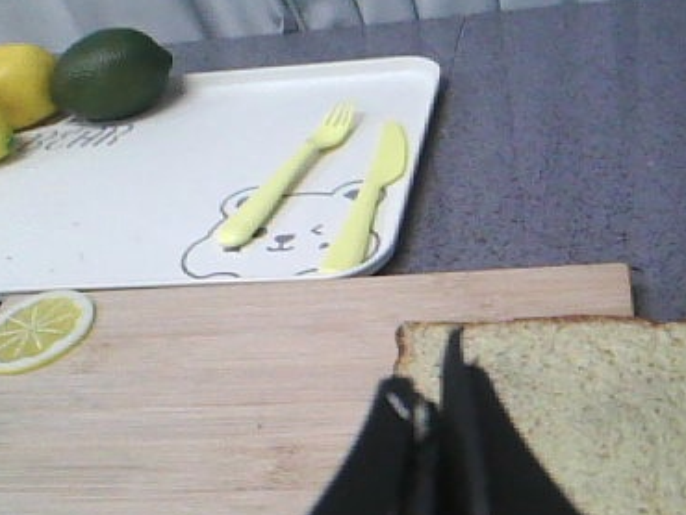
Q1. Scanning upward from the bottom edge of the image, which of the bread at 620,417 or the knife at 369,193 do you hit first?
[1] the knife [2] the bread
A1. 2

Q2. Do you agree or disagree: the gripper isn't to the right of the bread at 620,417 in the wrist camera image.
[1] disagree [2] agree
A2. 2

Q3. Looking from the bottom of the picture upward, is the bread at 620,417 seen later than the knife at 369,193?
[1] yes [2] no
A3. 2

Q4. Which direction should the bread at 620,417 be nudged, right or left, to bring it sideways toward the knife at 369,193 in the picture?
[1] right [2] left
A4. 2

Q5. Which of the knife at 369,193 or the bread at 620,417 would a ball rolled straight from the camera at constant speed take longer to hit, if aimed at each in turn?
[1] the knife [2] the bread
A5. 1

